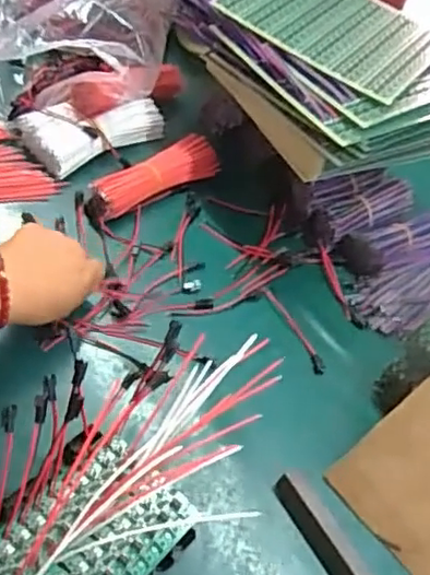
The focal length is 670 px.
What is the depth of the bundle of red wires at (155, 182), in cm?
69.8
